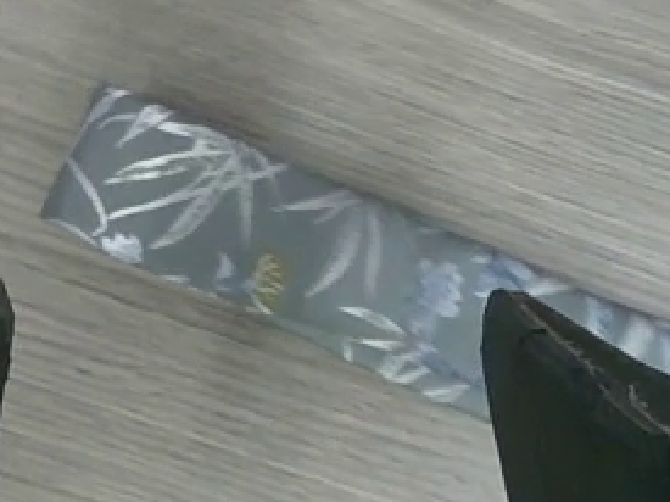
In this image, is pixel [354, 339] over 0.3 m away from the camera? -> no
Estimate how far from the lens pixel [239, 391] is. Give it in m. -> 0.239
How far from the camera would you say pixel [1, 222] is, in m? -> 0.230
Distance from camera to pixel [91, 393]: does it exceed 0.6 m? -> no
